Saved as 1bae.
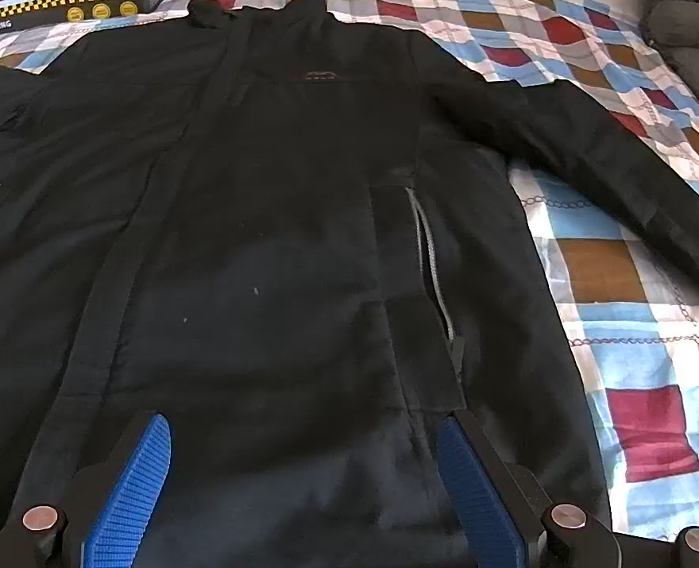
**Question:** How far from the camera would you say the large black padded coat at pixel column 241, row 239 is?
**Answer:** The z-distance from the camera to the large black padded coat at pixel column 241, row 239 is 29.0 cm.

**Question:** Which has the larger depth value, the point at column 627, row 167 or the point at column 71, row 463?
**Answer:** Measured from the camera, the farther of the point at column 627, row 167 and the point at column 71, row 463 is the point at column 627, row 167.

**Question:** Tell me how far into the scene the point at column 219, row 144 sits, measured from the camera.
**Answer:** The point at column 219, row 144 has a depth from the camera of 37.6 cm.

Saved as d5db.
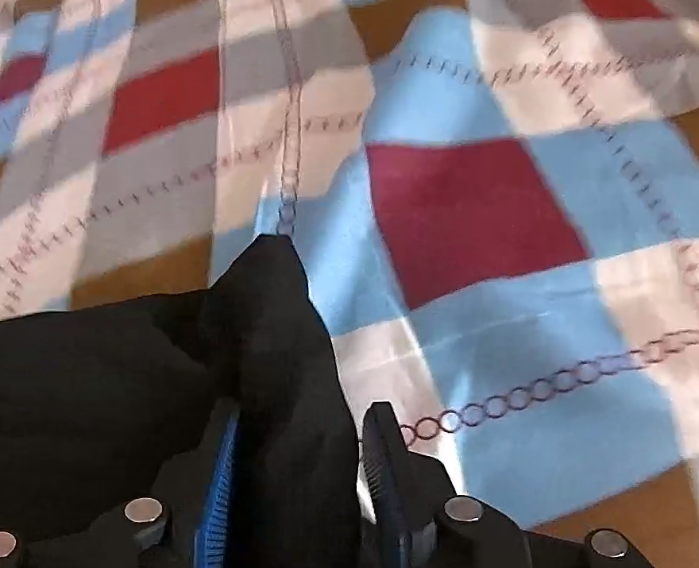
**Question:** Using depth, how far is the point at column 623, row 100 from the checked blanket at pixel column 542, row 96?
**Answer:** The vector from the point at column 623, row 100 to the checked blanket at pixel column 542, row 96 has a length of 4.4 cm.

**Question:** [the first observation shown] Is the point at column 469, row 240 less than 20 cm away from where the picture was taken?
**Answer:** No.

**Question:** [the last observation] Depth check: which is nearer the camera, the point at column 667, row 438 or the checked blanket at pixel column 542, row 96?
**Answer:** Between the point at column 667, row 438 and the checked blanket at pixel column 542, row 96, the lens is nearest to the point at column 667, row 438.

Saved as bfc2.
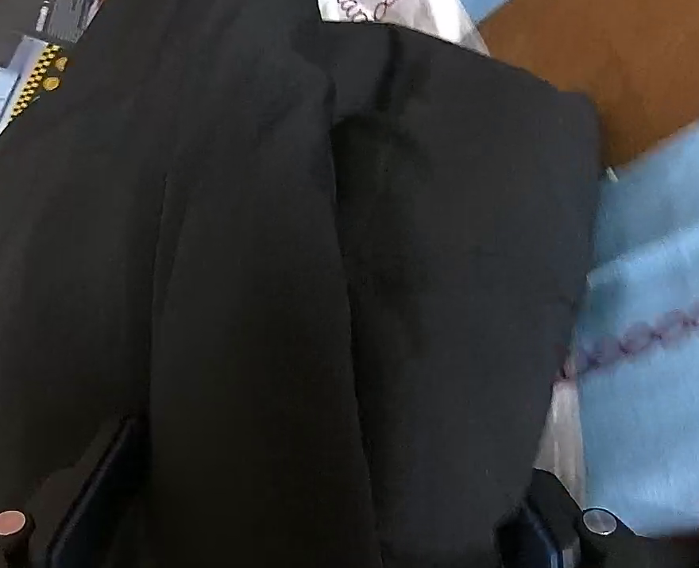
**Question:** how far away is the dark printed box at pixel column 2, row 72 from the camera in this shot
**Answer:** From the lens, the dark printed box at pixel column 2, row 72 is about 59.6 cm away.

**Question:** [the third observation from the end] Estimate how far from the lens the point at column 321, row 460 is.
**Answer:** From where the picture was taken, the point at column 321, row 460 is about 20.1 cm away.

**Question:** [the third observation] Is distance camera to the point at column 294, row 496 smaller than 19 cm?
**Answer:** Yes.

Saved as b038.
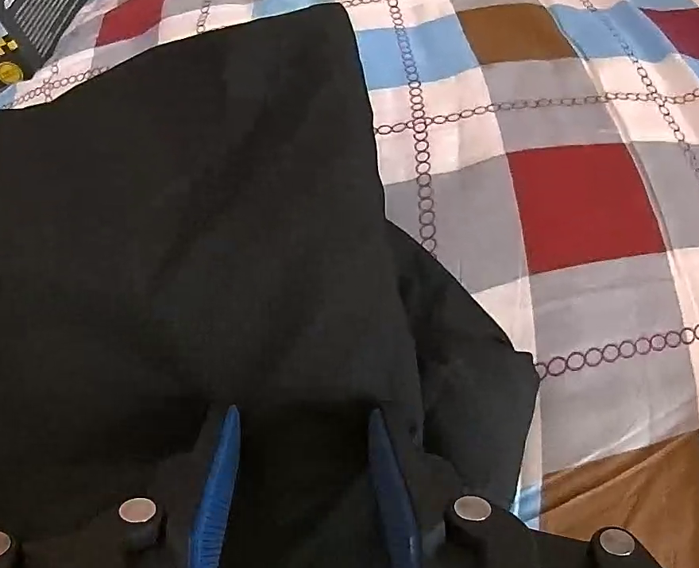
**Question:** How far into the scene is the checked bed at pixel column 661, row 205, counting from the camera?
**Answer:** Looking through the camera, the checked bed at pixel column 661, row 205 is about 20.1 cm away.

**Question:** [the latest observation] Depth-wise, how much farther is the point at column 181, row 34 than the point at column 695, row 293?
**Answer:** The extra depth of the point at column 181, row 34 over the point at column 695, row 293 is 16.8 cm.

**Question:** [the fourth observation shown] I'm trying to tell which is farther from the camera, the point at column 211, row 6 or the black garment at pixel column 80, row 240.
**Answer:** Between the point at column 211, row 6 and the black garment at pixel column 80, row 240, the object deeper in the scene is the point at column 211, row 6.

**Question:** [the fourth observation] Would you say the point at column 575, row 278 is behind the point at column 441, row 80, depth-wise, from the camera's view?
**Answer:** No.

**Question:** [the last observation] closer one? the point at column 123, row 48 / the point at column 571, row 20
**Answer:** Comparing the point at column 123, row 48 with the point at column 571, row 20, the nearer to the camera is the point at column 571, row 20.

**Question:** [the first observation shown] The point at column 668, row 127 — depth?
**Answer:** The camera is separated from the point at column 668, row 127 by 57.2 cm.

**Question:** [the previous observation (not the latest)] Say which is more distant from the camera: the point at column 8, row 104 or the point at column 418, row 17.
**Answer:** Of the point at column 8, row 104 and the point at column 418, row 17, the camera is farther from the point at column 8, row 104.

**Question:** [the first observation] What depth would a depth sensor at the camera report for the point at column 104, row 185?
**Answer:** Relative to the camera, the point at column 104, row 185 sits at a depth of 32.6 cm.

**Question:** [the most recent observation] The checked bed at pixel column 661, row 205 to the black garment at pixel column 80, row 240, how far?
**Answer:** Taking depth into account, the checked bed at pixel column 661, row 205 and the black garment at pixel column 80, row 240 are 25.1 cm apart.

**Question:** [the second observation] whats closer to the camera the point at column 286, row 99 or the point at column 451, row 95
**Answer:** The point at column 286, row 99 and the point at column 451, row 95 differ in depth, and the closer of them is the point at column 451, row 95.

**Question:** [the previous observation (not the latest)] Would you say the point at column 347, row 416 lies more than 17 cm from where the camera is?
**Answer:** No.

